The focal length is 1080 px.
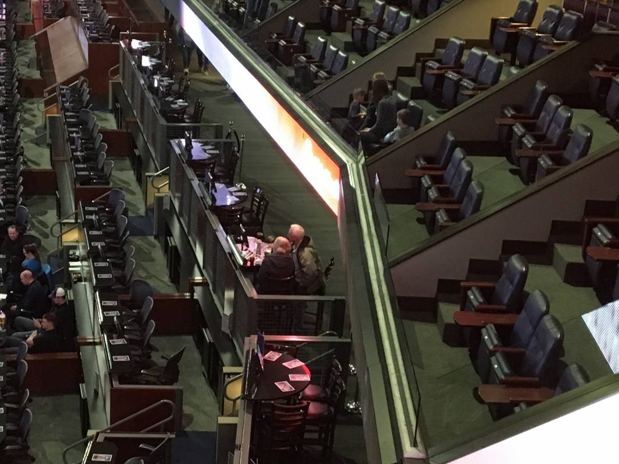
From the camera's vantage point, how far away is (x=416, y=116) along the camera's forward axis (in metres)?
8.88

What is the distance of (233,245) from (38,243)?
186 inches

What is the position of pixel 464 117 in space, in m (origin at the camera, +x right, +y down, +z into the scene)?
(1.26, -0.92, 9.04)

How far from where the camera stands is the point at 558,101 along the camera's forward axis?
27.6 feet

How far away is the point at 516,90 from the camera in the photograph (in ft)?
30.1

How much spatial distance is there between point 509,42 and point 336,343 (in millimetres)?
4687

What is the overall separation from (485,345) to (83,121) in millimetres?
10710

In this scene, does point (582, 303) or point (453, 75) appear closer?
point (582, 303)

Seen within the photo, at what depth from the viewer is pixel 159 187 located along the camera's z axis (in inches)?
469

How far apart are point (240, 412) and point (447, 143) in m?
3.07

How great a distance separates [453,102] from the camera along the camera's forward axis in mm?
9848

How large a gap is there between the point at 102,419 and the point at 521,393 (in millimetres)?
4897

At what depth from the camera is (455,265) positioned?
24.6 ft

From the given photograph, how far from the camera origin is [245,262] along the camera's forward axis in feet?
26.9

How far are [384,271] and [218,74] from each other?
9.23 metres

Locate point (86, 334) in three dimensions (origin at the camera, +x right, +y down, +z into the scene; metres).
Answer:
(-2.17, 1.00, 10.42)

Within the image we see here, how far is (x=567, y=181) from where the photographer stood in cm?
744

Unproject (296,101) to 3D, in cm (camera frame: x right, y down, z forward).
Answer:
(-12, -110, 935)

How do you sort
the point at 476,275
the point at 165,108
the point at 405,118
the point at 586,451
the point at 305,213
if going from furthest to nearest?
the point at 165,108 > the point at 305,213 > the point at 405,118 > the point at 476,275 > the point at 586,451

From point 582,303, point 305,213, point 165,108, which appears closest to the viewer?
point 582,303

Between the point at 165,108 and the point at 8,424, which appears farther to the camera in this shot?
the point at 165,108

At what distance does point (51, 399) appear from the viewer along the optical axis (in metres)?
9.91

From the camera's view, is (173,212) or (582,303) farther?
(173,212)
